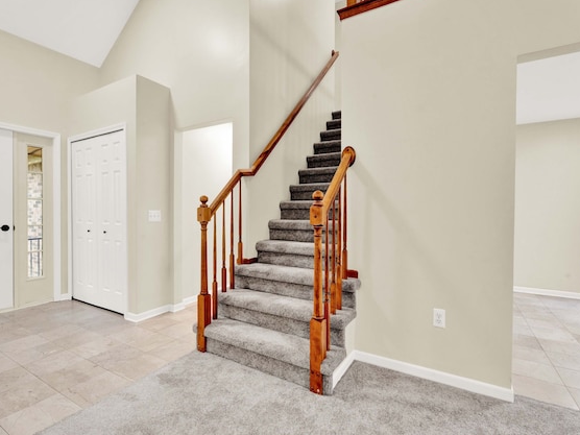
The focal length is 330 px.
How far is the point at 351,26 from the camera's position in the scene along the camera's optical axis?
2.51 metres

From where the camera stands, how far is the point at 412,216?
2.28 meters

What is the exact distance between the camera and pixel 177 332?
306cm

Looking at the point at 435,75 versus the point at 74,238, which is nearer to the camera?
the point at 435,75

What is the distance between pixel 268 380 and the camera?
2.12 m

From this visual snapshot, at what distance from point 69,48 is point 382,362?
4904mm

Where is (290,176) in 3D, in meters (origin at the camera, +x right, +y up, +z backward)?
(0.00, 0.45, -3.61)

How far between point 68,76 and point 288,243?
3609 millimetres

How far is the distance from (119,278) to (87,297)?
78cm

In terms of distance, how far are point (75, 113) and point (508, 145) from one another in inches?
176

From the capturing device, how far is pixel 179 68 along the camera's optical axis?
356cm

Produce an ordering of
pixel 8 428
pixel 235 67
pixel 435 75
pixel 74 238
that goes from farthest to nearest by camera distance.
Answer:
1. pixel 74 238
2. pixel 235 67
3. pixel 435 75
4. pixel 8 428

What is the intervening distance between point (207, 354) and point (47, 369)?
3.74 ft

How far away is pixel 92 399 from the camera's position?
196 cm

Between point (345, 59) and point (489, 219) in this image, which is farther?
point (345, 59)

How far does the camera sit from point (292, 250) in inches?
113

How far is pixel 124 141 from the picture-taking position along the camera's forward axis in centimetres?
340

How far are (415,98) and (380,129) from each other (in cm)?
30

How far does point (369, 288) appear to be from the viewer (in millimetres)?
2427

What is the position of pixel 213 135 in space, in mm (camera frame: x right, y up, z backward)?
(-994, 1064, -4161)

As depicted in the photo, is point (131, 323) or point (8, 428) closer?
point (8, 428)

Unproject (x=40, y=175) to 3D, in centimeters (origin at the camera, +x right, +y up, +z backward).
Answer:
(-304, 51, -383)

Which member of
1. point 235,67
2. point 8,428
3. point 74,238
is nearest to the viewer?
point 8,428
